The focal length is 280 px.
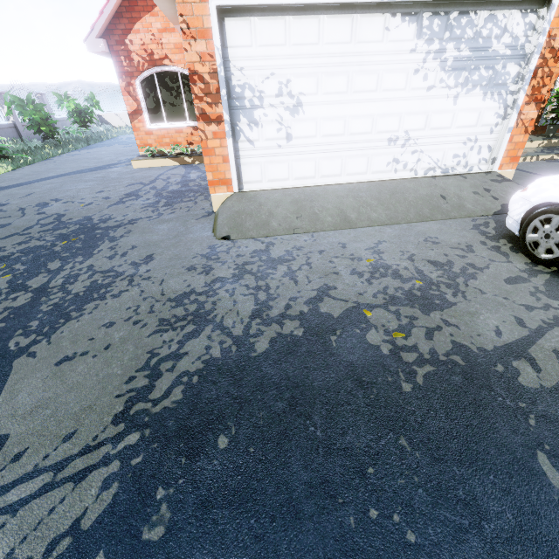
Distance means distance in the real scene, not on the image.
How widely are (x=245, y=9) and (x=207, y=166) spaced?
2.17m

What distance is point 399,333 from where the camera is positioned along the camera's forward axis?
7.97ft

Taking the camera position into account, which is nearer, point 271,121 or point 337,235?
point 337,235

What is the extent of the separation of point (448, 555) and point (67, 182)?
10.3 meters

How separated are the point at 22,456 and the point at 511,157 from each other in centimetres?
791

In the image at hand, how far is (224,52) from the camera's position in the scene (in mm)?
4094

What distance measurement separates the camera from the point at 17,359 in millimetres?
2375

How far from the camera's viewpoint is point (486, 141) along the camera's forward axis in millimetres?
5297

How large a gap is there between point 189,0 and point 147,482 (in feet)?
17.3

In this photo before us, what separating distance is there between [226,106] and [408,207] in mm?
3344

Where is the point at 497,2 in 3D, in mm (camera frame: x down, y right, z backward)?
(-4166, 3274, -4199)

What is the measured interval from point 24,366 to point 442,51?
6737 mm

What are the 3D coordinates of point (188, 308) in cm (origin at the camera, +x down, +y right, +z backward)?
(30, -93, -285)

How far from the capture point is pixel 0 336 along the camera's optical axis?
262cm

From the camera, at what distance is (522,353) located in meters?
2.20

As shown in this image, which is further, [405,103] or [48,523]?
[405,103]

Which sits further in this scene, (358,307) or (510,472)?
(358,307)

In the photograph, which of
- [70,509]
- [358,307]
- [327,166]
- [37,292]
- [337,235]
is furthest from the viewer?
[327,166]

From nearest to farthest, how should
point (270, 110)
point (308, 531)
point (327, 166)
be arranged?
point (308, 531) < point (270, 110) < point (327, 166)

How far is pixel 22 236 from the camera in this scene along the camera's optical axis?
15.3 feet

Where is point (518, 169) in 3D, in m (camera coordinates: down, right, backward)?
(-2.69, 5.87, -6.87)

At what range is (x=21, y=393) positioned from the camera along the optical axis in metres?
2.09

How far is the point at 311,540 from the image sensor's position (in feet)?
4.37
